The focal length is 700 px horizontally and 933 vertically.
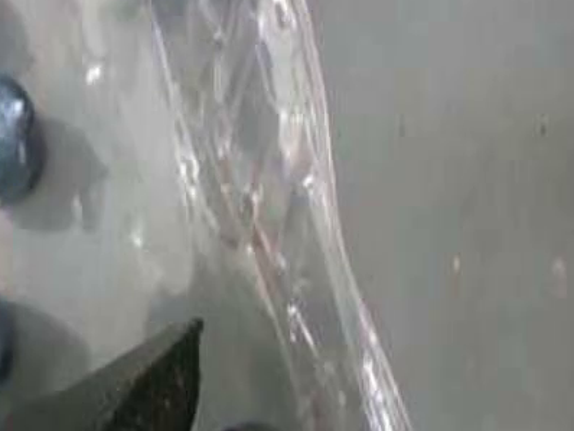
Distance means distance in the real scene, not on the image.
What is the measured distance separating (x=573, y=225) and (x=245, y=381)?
7.3 centimetres

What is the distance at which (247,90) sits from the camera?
0.166m

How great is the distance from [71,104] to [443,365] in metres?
0.095

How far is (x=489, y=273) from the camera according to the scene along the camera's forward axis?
0.142m

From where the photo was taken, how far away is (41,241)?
16.2 centimetres

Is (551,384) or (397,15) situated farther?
(397,15)

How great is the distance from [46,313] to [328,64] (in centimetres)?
7.2

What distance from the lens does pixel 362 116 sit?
0.159m

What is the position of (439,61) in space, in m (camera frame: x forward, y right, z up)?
(0.161, 0.035, 0.026)

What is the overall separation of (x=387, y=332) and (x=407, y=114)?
1.53 inches

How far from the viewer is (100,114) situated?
0.171 m

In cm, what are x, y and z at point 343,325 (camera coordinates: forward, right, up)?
(14.4, 1.2, -1.7)

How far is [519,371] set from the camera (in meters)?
0.134

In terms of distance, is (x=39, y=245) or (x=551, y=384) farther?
(x=39, y=245)

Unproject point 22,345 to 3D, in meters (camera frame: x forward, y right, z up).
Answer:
(0.155, -0.052, -0.021)

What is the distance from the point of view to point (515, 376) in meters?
0.134

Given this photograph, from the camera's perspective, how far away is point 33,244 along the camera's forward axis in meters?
0.163

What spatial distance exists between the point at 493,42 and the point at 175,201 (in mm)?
76

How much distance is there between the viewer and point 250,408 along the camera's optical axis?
14.2cm

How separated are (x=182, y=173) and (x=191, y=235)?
12mm
